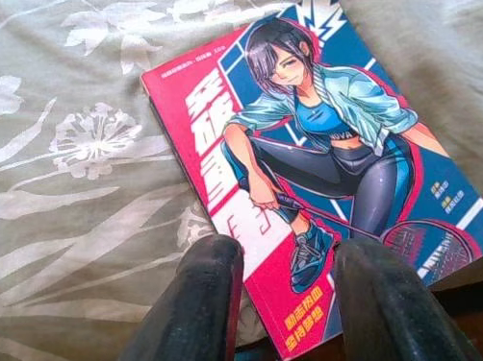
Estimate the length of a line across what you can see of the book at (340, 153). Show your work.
Physical span ≈ 14.6 cm
Edges: (211, 219), (417, 114)
Span in pixels = √((417 - 211)² + (219 - 114)²) = 231 px
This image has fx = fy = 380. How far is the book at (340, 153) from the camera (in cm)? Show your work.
Distance from the camera = focal length · physical span / span in pixels = 380 · 14.6 / 231 = 24.0 cm
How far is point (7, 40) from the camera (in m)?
0.27
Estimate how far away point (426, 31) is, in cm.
26.3
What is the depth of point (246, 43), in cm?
25.7
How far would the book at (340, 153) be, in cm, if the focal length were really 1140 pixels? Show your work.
Distance from the camera = focal length · physical span / span in pixels = 1140 · 14.6 / 231 = 72.1 cm
